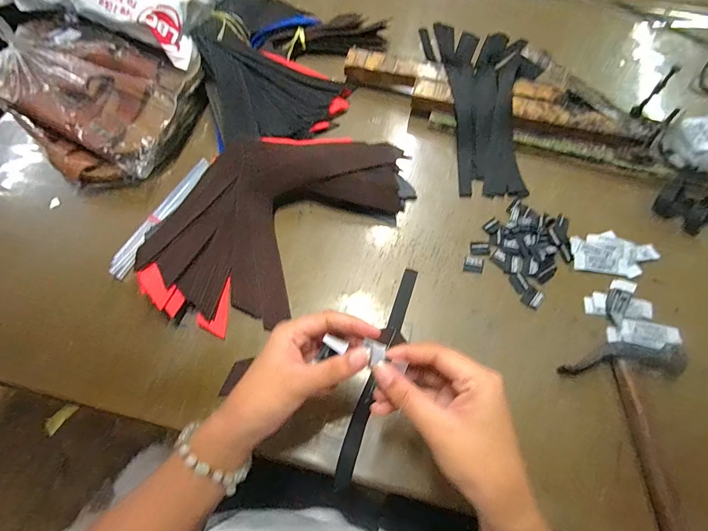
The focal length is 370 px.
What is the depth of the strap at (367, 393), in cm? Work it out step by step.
Endpoints: (416, 271), (336, 492)
True span ≈ 25.8 cm
Span in pixels = √((416 − 336)² + (492 − 271)²) = 235 px
Depth = focal length × true span ÷ span in pixels = 370 × 25.8 ÷ 235 = 40.6 cm
